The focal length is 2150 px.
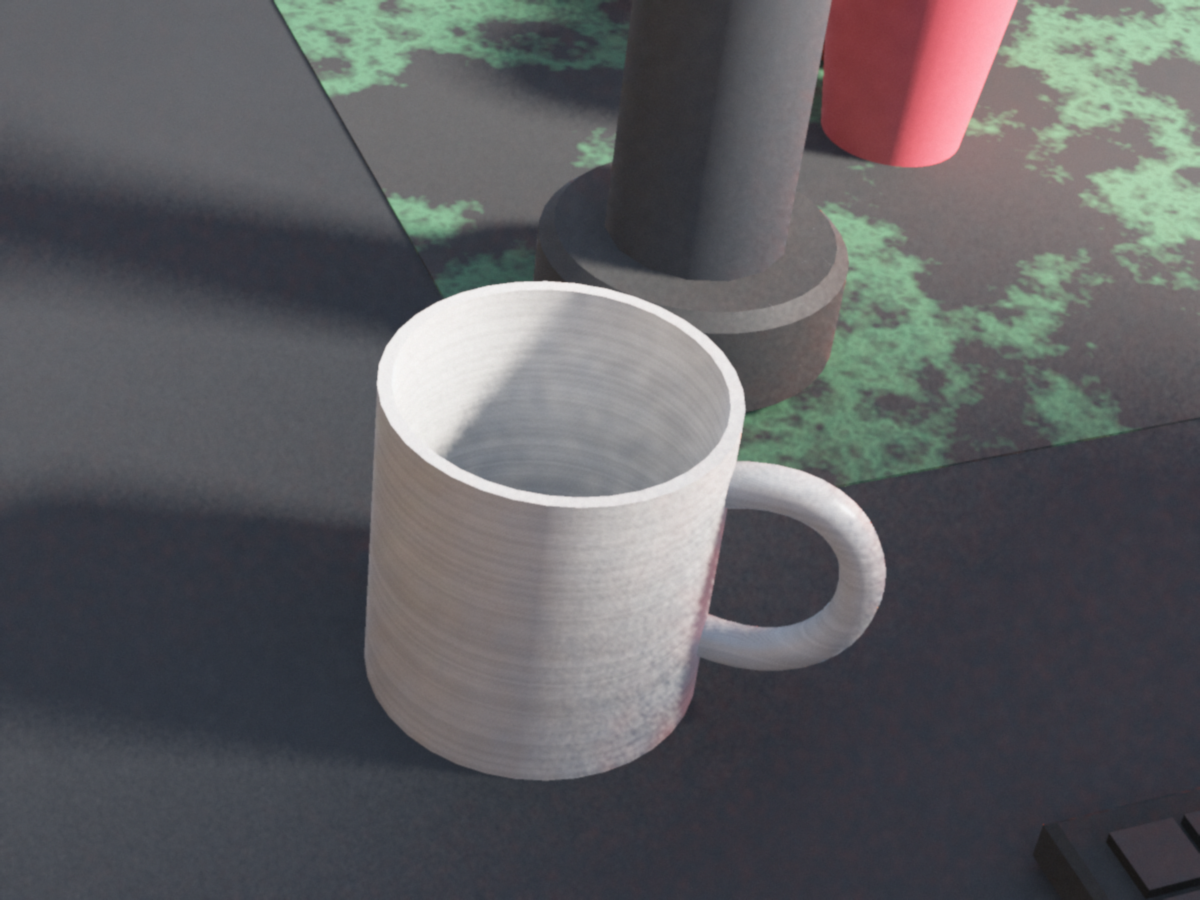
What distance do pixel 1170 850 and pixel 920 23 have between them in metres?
0.29

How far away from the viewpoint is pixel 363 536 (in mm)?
531

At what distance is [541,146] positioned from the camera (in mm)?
682

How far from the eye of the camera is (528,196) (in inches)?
25.92

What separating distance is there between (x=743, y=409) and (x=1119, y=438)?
0.18 m

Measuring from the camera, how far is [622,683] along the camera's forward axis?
1.515ft

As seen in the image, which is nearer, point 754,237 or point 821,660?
point 821,660

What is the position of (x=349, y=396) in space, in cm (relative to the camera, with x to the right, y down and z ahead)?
(-6.7, -1.4, 57.4)

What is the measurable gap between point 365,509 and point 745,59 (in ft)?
0.48

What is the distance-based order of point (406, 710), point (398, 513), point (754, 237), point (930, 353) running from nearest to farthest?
point (398, 513), point (406, 710), point (754, 237), point (930, 353)

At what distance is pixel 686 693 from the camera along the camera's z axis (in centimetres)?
48.8

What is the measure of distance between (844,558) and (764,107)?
0.14 meters

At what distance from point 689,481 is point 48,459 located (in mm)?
190

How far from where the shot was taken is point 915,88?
2.207 ft

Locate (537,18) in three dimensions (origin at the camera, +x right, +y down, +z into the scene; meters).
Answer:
(-0.022, -0.150, 0.748)

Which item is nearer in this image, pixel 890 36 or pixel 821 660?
pixel 821 660

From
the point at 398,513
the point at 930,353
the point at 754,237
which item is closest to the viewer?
the point at 398,513

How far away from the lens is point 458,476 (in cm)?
42.8

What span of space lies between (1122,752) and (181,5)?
415mm

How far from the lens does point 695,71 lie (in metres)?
0.53

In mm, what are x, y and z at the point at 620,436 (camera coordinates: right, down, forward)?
(5, -3, 504)

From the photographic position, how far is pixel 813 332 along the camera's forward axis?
1.890ft

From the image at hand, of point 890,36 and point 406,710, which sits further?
point 890,36
